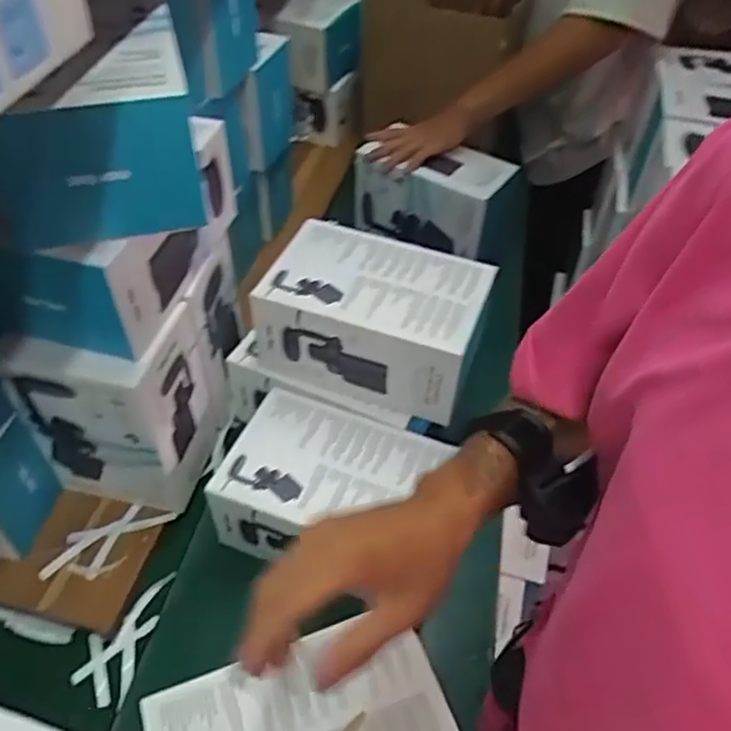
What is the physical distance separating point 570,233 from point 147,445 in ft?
2.948

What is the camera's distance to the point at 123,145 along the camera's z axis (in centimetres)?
50.8

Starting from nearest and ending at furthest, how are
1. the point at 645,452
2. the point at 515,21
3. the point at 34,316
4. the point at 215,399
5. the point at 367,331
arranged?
the point at 645,452 → the point at 34,316 → the point at 367,331 → the point at 215,399 → the point at 515,21

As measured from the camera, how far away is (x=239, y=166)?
36.71 inches

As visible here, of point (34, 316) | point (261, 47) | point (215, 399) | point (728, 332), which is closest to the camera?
point (728, 332)

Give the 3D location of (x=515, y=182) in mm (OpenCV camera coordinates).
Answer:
(234, -284, 1025)

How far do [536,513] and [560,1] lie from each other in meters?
1.005

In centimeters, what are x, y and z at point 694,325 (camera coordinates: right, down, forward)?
(14.1, -1.7, 28.2)

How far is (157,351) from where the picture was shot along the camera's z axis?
24.17 inches

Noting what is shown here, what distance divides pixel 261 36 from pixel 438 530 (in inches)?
30.59

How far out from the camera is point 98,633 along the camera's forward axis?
683 millimetres

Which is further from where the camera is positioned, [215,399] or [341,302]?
[215,399]

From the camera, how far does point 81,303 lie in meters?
0.553

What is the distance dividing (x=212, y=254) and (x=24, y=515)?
350mm

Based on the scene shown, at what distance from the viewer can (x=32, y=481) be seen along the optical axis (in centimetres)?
71.1

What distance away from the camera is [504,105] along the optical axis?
100.7cm

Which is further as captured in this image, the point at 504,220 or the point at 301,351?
the point at 504,220

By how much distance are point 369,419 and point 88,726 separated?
0.405 meters

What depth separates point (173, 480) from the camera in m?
0.737

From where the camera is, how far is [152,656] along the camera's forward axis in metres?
0.678

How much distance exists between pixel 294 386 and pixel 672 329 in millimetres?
514

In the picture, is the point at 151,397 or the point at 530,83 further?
the point at 530,83

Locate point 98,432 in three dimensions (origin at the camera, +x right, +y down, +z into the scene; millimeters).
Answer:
(-264, 67, 651)
